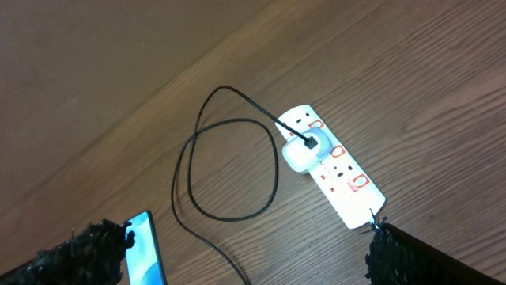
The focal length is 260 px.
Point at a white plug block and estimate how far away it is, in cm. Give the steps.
Position in the image: (353, 195)
Endpoints: (313, 178), (347, 150)
Apparent size = sqrt((347 - 313)**2 + (178 - 150)**2) = 44 px
Actual size ~ 6.5 cm
Depth = focal length * actual size / apparent size = 260 * 6.5 / 44 = 38.4 cm
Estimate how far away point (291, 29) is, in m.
0.514
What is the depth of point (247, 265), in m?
0.412
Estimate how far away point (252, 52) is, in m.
0.535
